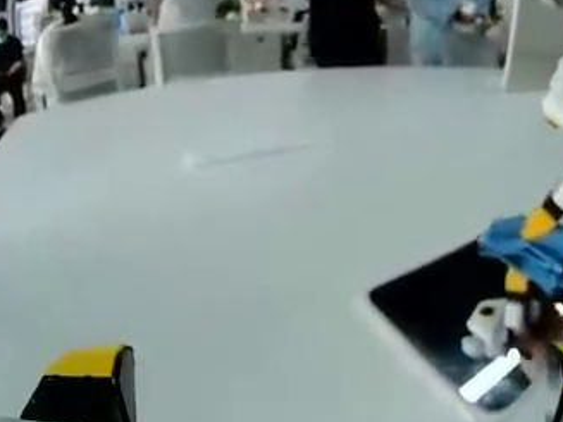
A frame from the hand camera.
How far does point 45,61 lie from the point of view of this shot? No need to be exact. Write numbers in words. one hundred fifty-eight centimetres
how far behind point 229,190, depth-wise, is point 510,147? No need to be exact. Write numbers in words. thirteen centimetres
What is the depth value of point 147,92? No need to be exact. Write numbers in words. ninety-nine centimetres
